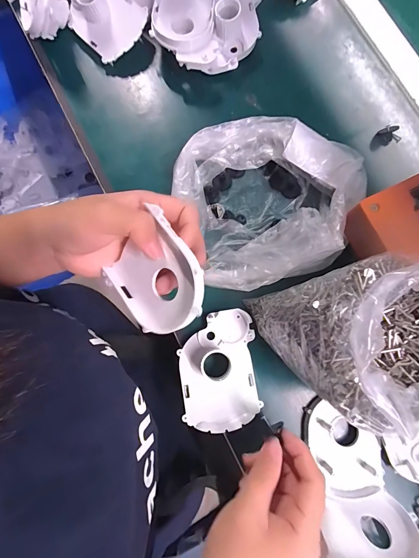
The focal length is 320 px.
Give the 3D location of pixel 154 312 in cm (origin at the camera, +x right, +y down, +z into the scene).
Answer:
(-3.9, 2.4, 22.6)

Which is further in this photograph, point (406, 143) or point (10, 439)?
point (406, 143)

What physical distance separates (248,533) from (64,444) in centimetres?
13.0

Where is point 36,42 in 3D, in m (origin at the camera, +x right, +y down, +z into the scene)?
(-0.190, -0.259, 0.346)

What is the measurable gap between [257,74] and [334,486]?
0.419 m

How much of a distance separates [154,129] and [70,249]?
184 millimetres

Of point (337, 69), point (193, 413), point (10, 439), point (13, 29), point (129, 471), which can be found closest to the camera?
point (10, 439)

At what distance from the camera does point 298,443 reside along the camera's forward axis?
23.6cm

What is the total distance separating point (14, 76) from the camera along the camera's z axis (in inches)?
24.57

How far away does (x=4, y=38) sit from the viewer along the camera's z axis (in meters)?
0.556

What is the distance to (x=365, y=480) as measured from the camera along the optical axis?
0.904 feet

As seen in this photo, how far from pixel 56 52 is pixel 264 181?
0.921 feet

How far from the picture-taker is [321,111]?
1.155ft

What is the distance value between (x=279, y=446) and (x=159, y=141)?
308mm

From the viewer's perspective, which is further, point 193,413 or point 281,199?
point 281,199

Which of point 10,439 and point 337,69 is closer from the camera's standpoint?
point 10,439

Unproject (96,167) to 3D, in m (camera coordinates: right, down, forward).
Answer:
(-0.120, -0.118, 0.335)

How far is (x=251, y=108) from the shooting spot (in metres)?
0.348

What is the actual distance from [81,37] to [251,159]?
9.13 inches

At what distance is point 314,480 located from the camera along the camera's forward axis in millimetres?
219

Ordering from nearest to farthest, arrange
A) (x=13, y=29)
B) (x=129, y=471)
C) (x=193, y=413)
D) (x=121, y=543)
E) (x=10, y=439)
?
1. (x=10, y=439)
2. (x=121, y=543)
3. (x=129, y=471)
4. (x=193, y=413)
5. (x=13, y=29)

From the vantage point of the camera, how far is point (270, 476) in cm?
22.3

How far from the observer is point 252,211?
0.325 m
